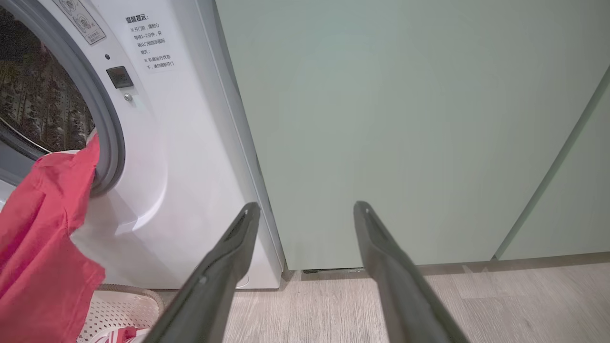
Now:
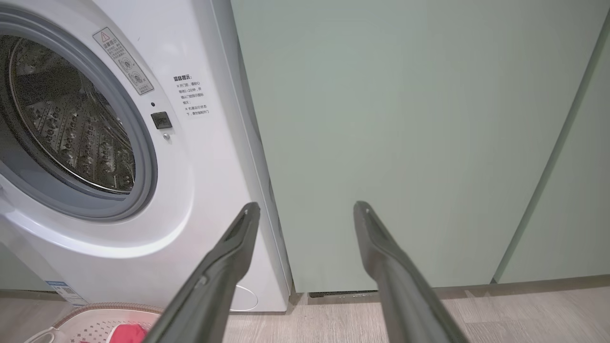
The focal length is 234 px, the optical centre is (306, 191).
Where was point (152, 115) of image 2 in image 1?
[108, 71]
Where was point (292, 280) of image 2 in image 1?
[284, 256]
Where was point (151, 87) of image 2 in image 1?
[103, 35]
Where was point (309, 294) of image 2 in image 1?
[302, 271]
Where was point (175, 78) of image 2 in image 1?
[128, 19]
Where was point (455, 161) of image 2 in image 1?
[471, 129]
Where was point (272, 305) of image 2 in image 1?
[264, 282]
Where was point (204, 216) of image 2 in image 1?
[183, 192]
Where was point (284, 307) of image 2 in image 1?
[276, 284]
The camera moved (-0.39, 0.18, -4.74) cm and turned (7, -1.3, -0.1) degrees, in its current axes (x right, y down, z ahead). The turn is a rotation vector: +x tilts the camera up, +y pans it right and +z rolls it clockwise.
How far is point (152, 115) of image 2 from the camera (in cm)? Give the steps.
Same point in image 1: (108, 71)
Lens distortion: too large to triangulate
Depth by eye ≈ 32.4 cm
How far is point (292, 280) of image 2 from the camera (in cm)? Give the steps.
Same point in image 1: (284, 256)
Lens distortion: small
With the camera's turn undone = (284, 256) rotated by (-7, 1.3, 0.1) degrees = (288, 288)
Parallax in y = 288 − 280 = 8 px, too small to triangulate
Depth by eye ≈ 53.2 cm
